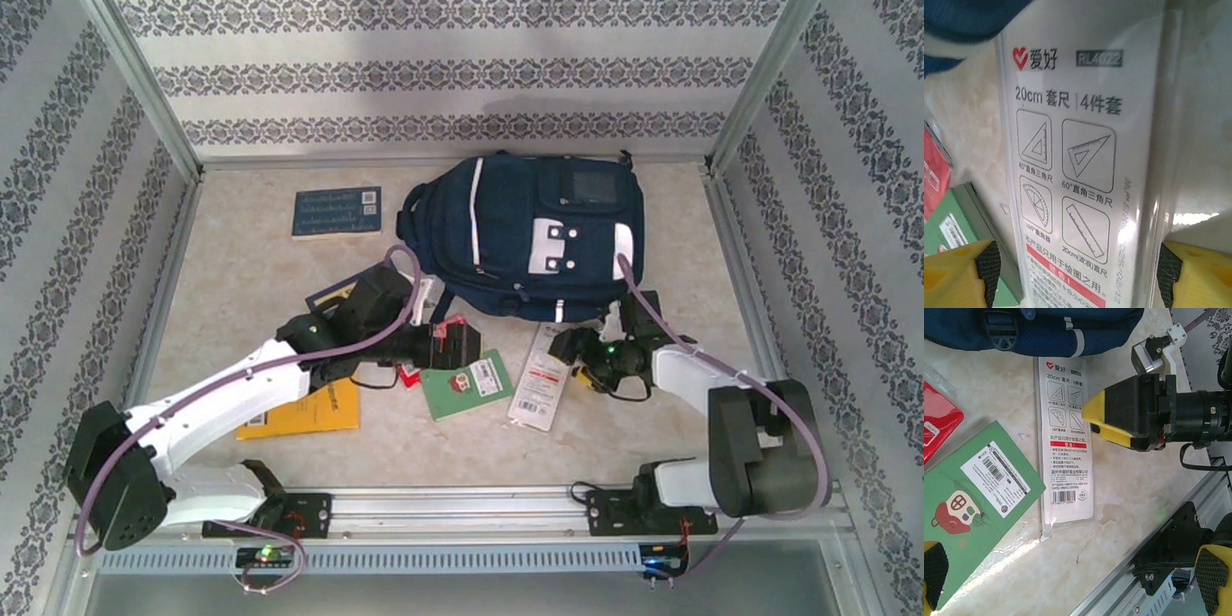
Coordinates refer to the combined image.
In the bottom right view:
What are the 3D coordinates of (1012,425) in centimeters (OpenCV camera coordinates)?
(-7.1, -3.9, 27.2)

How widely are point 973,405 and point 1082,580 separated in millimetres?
241

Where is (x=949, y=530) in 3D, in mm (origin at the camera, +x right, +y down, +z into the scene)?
(-107, 57, 204)

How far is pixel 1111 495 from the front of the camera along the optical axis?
0.36 m

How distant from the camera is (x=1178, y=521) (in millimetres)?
457

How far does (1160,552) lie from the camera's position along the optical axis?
407 millimetres

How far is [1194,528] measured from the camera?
1.369 ft

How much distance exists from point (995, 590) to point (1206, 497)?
0.48m

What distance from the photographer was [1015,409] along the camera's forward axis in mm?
276

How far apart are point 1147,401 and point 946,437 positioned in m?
0.19

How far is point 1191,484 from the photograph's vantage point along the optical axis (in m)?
0.52

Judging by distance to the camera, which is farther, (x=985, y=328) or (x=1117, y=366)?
(x=1117, y=366)

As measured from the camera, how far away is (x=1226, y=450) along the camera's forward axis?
62.9cm

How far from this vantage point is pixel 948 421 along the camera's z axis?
0.22 metres

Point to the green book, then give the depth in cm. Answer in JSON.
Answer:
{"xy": [951, 507], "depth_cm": 20.7}

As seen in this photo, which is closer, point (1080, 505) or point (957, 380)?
point (957, 380)

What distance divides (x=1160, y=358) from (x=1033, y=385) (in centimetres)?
14.9

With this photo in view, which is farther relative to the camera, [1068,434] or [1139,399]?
[1068,434]
